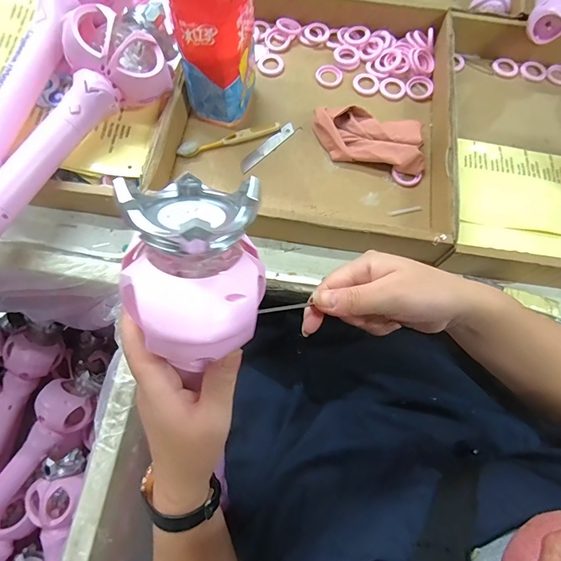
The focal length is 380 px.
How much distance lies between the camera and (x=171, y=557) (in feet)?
0.902

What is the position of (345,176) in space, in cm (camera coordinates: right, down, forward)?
(8.4, -13.5, 49.2)

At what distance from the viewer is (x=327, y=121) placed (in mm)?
486

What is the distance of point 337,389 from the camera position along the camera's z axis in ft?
1.778

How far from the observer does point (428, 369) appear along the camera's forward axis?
51.1 cm

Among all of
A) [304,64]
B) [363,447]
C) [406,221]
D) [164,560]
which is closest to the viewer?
[164,560]

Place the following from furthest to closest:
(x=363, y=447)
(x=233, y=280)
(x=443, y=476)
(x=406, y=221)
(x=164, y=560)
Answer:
1. (x=406, y=221)
2. (x=363, y=447)
3. (x=443, y=476)
4. (x=164, y=560)
5. (x=233, y=280)

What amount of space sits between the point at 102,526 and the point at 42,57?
0.483m

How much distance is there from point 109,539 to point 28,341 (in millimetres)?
399

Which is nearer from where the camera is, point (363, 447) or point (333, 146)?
point (363, 447)

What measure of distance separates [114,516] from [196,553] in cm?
13.3

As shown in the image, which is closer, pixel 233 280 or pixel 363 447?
pixel 233 280

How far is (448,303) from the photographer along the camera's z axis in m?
0.276

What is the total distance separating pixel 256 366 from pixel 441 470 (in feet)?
0.885

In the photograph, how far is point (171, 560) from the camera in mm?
275

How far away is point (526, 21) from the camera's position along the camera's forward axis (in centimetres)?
52.0

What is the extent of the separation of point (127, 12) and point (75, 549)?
0.556 m

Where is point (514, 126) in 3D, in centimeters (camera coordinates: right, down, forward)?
(32.7, -21.5, 53.1)

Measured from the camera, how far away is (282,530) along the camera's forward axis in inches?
14.63

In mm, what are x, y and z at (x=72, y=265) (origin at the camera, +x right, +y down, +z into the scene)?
(-227, -17, 416)

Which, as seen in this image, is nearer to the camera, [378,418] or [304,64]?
[378,418]

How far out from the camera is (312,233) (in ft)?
1.422

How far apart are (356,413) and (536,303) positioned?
0.808 ft
